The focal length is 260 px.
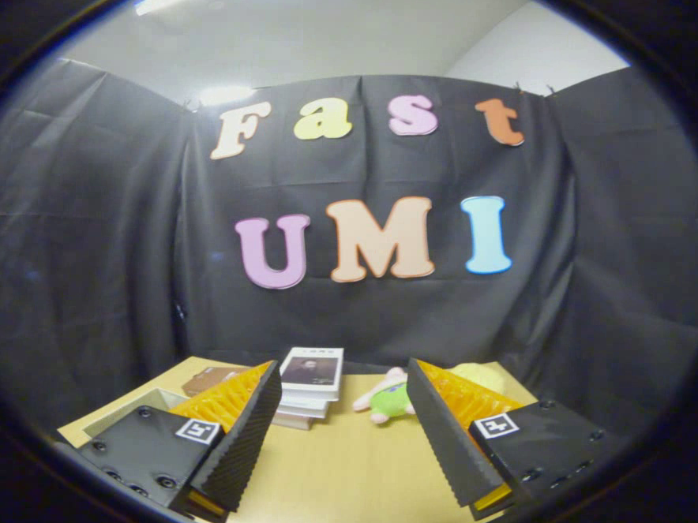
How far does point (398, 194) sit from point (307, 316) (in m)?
0.624

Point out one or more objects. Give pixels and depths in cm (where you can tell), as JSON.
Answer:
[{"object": "desk", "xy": [341, 476]}, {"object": "storage box", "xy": [125, 409]}, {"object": "plush toy", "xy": [383, 400], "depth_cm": 50.6}]

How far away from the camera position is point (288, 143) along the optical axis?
93.7 cm

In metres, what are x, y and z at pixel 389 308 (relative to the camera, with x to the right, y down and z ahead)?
(0.146, 0.192, 0.910)

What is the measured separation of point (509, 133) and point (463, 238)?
0.533 m

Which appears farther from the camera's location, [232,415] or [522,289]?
[522,289]

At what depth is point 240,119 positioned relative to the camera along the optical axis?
97.7 centimetres

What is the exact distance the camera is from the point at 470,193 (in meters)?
0.823

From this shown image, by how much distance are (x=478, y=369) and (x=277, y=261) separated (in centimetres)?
81.4

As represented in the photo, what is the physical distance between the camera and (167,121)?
2.798ft

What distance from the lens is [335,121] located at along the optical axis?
0.893 metres

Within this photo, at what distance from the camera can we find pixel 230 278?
3.296 ft

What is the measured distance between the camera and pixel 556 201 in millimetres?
725

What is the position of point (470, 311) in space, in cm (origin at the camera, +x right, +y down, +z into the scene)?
(43.6, 20.5, 83.7)

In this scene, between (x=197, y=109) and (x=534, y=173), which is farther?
(x=197, y=109)

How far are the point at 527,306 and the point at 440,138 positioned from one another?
788 mm

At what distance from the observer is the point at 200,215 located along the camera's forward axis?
3.287 feet

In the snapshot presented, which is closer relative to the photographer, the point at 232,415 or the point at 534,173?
the point at 232,415
